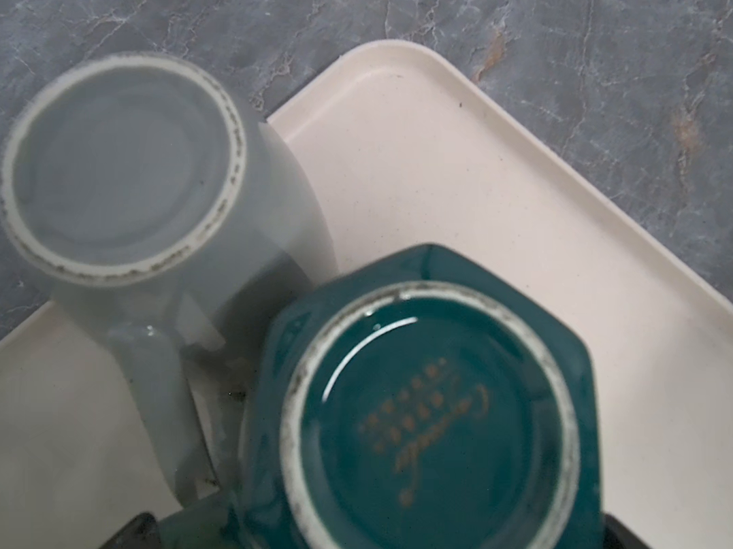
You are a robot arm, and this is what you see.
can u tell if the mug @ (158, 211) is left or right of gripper Left.
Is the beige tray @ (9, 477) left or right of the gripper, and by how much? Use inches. 5.6 in to the left.
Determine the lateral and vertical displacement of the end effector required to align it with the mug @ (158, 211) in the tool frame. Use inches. 1.8 in to the left, then 2.2 in up.
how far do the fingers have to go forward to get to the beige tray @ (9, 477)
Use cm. 6.2 cm.
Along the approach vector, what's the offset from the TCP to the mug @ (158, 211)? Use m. 0.028 m.
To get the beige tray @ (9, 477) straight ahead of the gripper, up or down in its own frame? Down.
